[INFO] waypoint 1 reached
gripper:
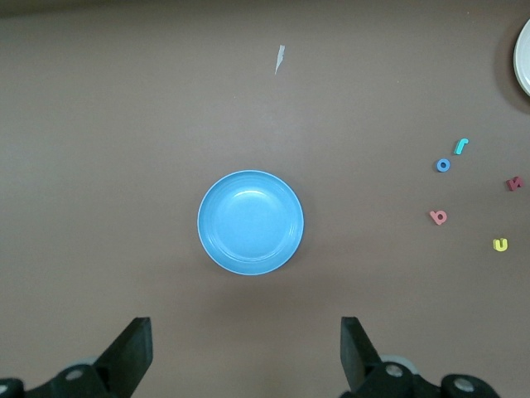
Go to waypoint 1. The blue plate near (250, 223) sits 0.616 metres from the camera.
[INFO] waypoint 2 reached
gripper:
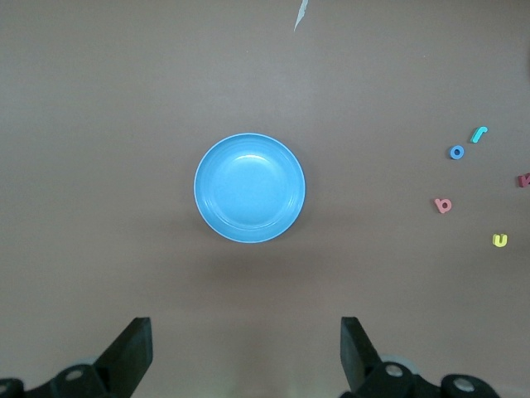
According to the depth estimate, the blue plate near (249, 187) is 0.589 metres from the camera.
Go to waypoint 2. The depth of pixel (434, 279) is 0.635 metres.
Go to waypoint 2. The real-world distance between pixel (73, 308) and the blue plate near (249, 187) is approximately 0.425 metres.
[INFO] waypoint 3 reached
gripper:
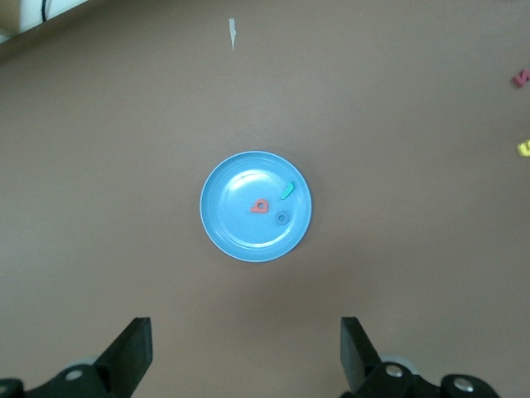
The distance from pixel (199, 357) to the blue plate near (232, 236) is 0.247 metres.
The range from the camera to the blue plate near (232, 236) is 0.587 metres.
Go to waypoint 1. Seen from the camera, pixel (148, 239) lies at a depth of 0.620 metres.
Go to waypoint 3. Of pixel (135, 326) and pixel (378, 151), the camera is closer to pixel (135, 326).
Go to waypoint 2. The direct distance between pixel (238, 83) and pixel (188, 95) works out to 0.088 metres.
